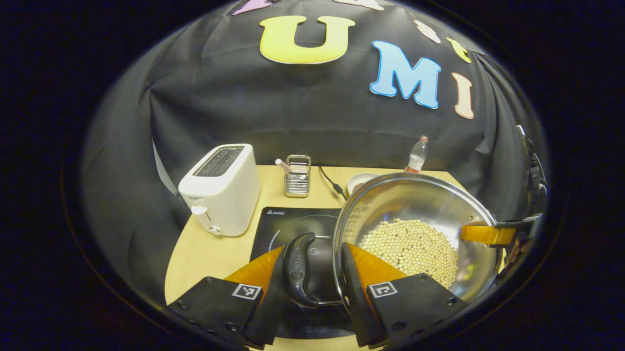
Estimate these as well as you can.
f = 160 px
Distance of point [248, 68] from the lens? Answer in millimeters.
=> 377 mm
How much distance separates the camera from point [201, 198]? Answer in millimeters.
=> 240 mm
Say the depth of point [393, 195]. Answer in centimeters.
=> 22.1 cm
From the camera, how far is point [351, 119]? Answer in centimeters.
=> 54.4 cm
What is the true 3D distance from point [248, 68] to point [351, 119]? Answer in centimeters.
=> 44.2 cm
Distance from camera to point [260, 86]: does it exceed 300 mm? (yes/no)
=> yes
